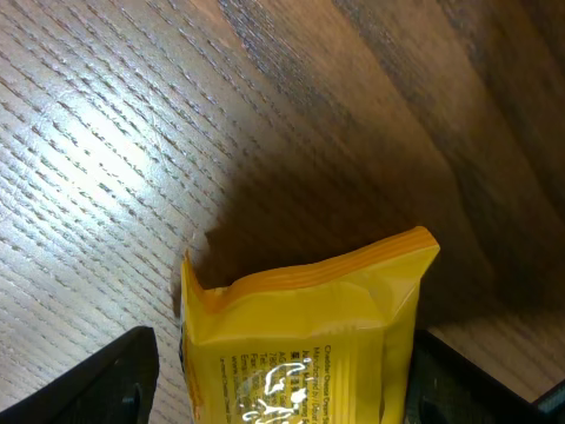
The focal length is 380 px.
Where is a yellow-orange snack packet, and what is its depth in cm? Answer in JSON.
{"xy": [299, 335], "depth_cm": 7.9}
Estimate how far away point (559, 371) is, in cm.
11.0
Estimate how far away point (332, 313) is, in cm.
8.0
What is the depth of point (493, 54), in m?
0.080
